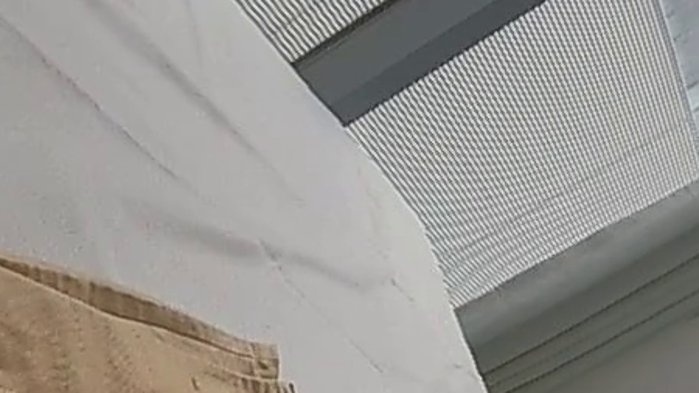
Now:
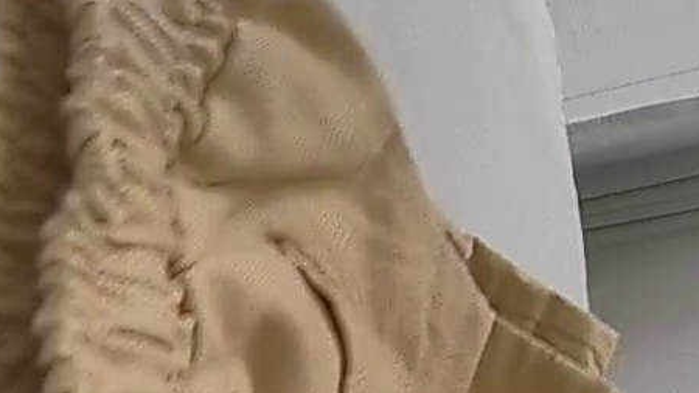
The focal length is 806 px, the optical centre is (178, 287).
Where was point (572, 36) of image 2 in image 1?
[475, 199]
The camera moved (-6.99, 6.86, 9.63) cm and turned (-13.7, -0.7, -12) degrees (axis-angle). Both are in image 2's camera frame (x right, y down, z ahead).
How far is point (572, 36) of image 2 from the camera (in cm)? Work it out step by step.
Same point in image 1: (475, 199)
Lens distortion: too large to triangulate
Estimated depth ≈ 149.8 cm
